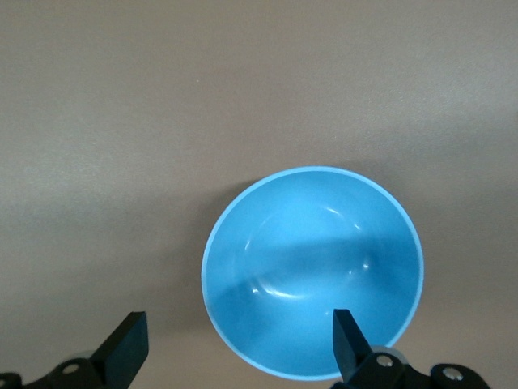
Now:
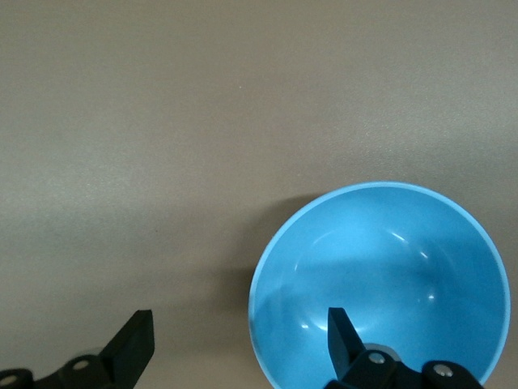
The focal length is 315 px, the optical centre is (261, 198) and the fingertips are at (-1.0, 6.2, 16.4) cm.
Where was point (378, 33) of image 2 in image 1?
[323, 29]
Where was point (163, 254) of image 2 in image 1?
[133, 233]
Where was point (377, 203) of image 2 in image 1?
[322, 184]
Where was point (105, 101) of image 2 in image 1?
[74, 95]
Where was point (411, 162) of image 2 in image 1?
[354, 147]
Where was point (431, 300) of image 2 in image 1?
[365, 268]
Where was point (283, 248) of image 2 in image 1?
[233, 227]
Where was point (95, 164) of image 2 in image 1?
[67, 153]
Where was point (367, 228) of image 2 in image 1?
[314, 207]
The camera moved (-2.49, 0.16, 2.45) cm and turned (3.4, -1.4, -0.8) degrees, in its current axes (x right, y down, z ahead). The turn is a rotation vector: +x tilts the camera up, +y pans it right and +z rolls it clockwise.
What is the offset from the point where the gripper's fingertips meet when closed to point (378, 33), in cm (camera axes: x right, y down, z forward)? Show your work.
Match in image 1: (323, 29)
Lens distortion: small
Without the rotation = (323, 29) rotated by (-3.4, 1.4, 0.8) degrees = (331, 52)
Shift in x = 331 - 378 = -47 px
Pixels from centre = 331 - 261 = 70 px
Depth = (focal length * move right - pixels from centre * move ahead) / shift = (315 * (-2.49) - 70 * 2.45) / (-47) = (-784.35 - 171.5) / (-47) = -955.85 / (-47) = 20.3 cm
Right of the camera = (x - centre x) * depth / focal length = (378 - 261) * 20.3 / 315 = 7.5 cm
Down from the camera = (y - centre y) * depth / focal length = (33 - 198) * 20.3 / 315 = -10.6 cm
Offset = (right, down, depth) - fingertips = (7.5, -10.6, 20.3) - (-1.0, 6.2, 16.4) = (8.5, -16.8, 3.9) cm
Would the fingertips close on that exact spot? no
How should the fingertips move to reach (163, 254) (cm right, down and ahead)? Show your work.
Match in image 1: (133, 233)
Lens distortion: small
Without the rotation = (133, 233) rotated by (-3.4, 1.4, 0.8) degrees = (140, 250)
Shift in x = 140 - 163 = -23 px
Pixels from centre = 140 - 261 = -121 px
Depth = (focal length * move right - pixels from centre * move ahead) / shift = (315 * (-2.49) - (-121) * 2.45) / (-23) = (-784.35 - (-296.45)) / (-23) = -487.9 / (-23) = 21.2 cm
Right of the camera = (x - centre x) * depth / focal length = (163 - 261) * 21.2 / 315 = -6.6 cm
Down from the camera = (y - centre y) * depth / focal length = (254 - 198) * 21.2 / 315 = 3.8 cm
Offset = (right, down, depth) - fingertips = (-6.6, 3.8, 21.2) - (-1.0, 6.2, 16.4) = (-5.6, -2.4, 4.8) cm
Would the fingertips close on that exact spot? no
